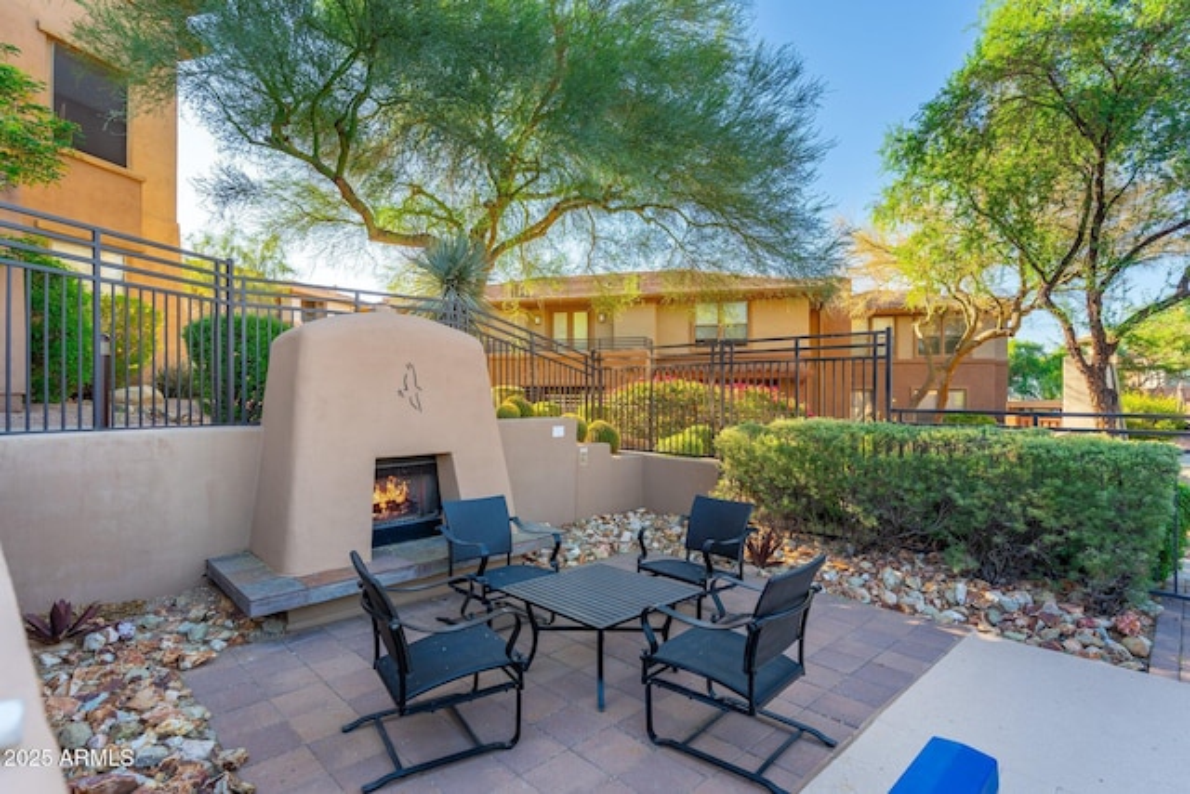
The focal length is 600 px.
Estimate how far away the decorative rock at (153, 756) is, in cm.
287.2
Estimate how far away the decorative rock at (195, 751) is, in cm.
295.7
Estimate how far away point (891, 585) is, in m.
5.51
